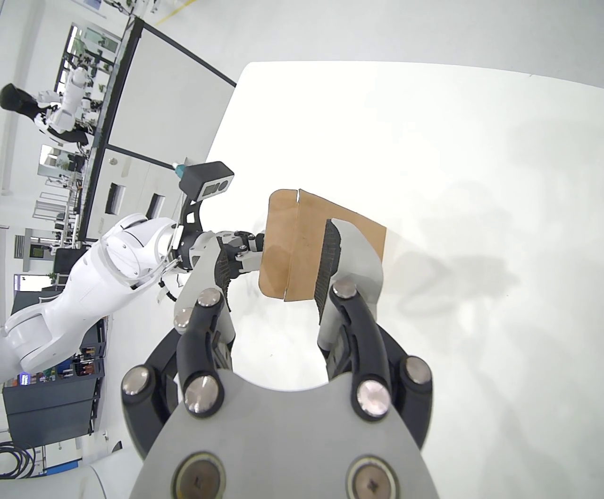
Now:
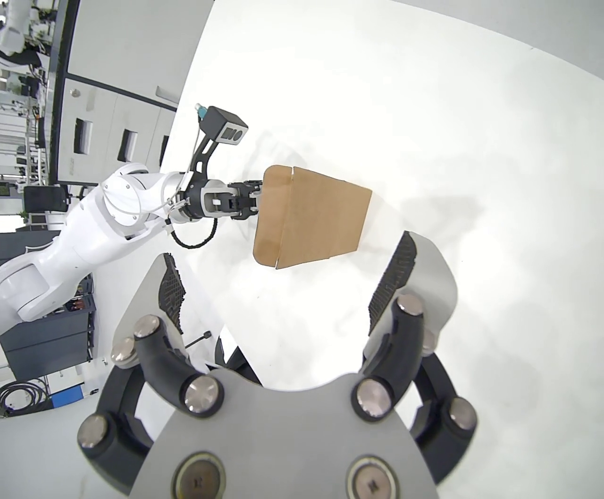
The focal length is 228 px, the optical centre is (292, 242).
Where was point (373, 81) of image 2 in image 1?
[377, 128]
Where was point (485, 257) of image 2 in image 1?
[530, 289]
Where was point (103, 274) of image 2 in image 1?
[117, 335]
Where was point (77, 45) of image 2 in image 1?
[119, 122]
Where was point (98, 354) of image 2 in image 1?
[100, 426]
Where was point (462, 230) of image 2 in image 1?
[496, 261]
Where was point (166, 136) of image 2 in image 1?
hidden
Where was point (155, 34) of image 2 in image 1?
[187, 114]
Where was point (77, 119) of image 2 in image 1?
[112, 183]
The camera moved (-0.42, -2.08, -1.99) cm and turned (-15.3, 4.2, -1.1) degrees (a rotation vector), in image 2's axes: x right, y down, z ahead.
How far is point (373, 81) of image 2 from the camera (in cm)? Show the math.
Match in image 1: (377, 128)
Lens distortion: too large to triangulate
Depth by eye ≈ 26.6 cm
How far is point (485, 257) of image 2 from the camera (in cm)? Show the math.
Match in image 1: (530, 289)
Lens distortion: too large to triangulate
Depth by eye ≈ 21.2 cm
